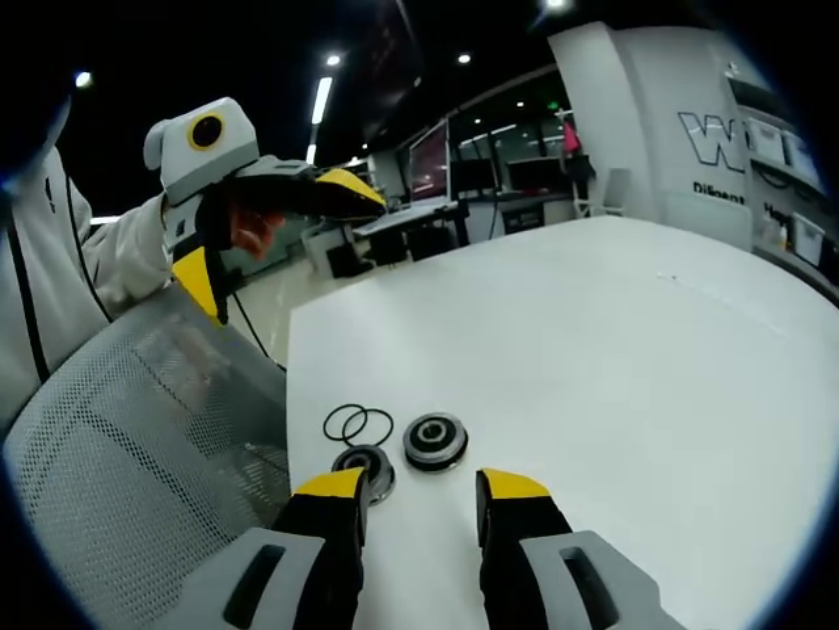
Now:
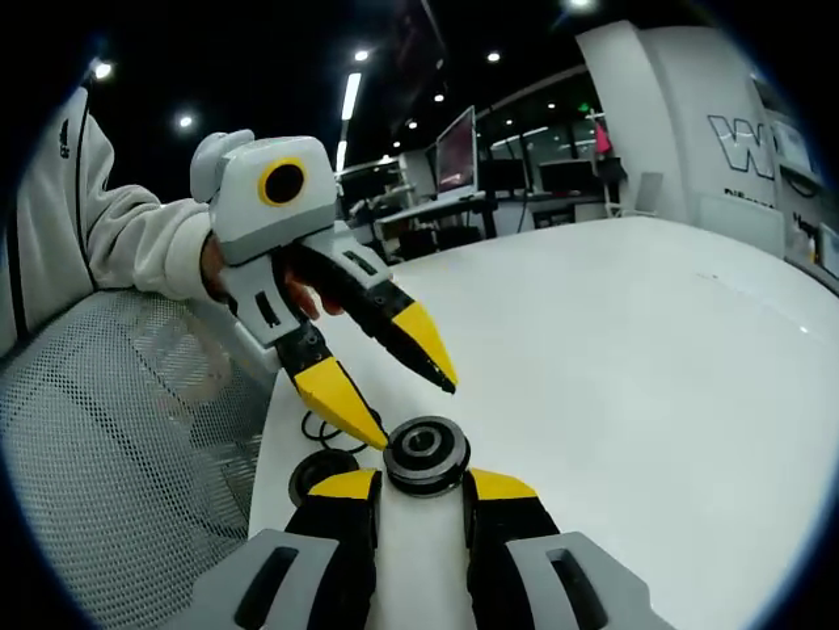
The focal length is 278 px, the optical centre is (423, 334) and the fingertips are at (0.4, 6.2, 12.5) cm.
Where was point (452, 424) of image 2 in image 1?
[454, 418]
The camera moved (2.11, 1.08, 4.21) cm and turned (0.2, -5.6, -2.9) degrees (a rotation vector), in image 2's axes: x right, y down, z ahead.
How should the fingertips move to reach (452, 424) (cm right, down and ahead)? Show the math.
Same point in image 1: (454, 418)
Lens distortion: small
With the camera's turn undone = (454, 418) rotated by (-0.2, 5.6, 2.9) degrees = (478, 423)
Parallax in x = 478 − 452 = 26 px
Pixels from centre = 478 − 423 = 55 px
Depth = (focal length × move right − pixels from centre × move ahead) / parallax = (278 × 2.11 − 55 × 4.21) / 26 = (586.58 − 231.55) / 26 = 355.03 / 26 = 13.7 cm
Right of the camera ≈ 1.5 cm
Down from the camera ≈ 4.6 cm
From the fingertips = (right, down, depth) − fingertips = (1.5, 4.6, 13.7) − (0.4, 6.2, 12.5) = (1.1, -1.6, 1.2) cm
Between the fingers? maybe
